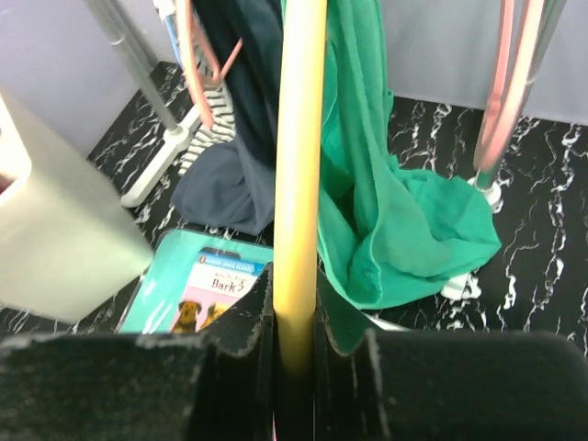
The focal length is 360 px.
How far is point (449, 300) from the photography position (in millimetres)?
537

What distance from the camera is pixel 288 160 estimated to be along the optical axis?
0.09m

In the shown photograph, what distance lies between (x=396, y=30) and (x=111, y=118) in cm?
68.2

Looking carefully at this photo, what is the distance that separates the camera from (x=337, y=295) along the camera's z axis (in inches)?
4.20

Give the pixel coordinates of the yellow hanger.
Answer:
(299, 138)

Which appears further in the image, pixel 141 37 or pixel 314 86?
pixel 141 37

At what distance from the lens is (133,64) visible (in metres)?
0.60

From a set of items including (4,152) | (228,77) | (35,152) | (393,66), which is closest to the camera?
(228,77)

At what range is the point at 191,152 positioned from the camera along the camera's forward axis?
753mm

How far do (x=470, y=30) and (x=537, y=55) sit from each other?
26.9 cm

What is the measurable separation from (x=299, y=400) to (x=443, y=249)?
0.47 metres

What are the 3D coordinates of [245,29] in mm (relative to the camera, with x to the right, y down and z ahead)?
(-46, -171, 314)

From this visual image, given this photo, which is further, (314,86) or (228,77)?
(228,77)

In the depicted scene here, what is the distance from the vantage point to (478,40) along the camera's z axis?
57.8cm

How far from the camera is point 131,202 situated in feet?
2.36

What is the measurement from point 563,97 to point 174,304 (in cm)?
75.4

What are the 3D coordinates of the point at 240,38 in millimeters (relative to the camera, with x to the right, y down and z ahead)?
(-50, -163, 312)

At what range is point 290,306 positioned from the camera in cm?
9.4
